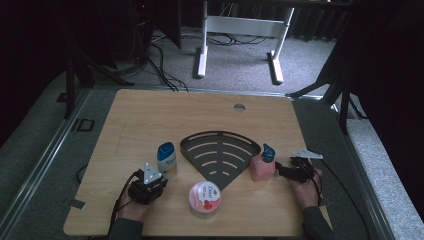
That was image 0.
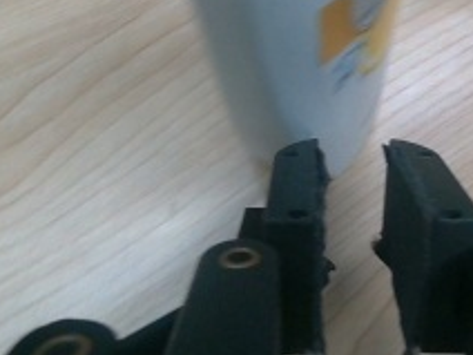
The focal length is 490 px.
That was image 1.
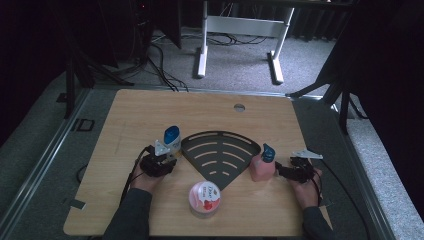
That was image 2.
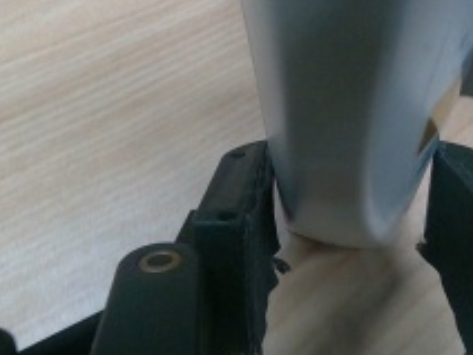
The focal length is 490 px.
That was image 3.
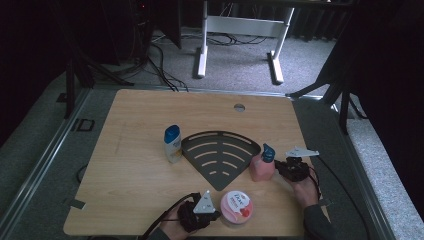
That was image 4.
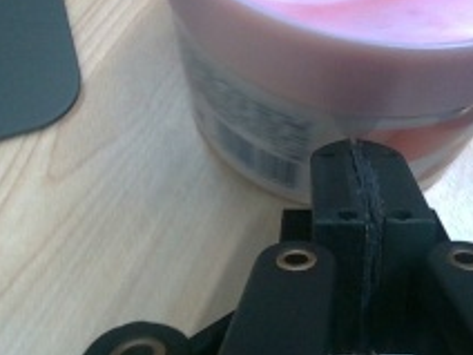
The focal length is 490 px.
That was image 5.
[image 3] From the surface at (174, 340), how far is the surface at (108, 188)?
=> 85 mm
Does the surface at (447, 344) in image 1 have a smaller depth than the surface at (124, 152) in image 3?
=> yep
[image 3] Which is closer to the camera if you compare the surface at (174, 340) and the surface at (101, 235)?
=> the surface at (174, 340)
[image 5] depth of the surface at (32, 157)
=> 150 mm
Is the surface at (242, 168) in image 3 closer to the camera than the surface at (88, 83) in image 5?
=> yep
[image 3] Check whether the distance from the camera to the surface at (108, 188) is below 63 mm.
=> nope
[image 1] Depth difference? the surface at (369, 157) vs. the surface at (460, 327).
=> 60 mm
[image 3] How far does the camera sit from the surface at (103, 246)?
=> 130 mm
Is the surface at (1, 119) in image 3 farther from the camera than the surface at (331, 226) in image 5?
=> yep
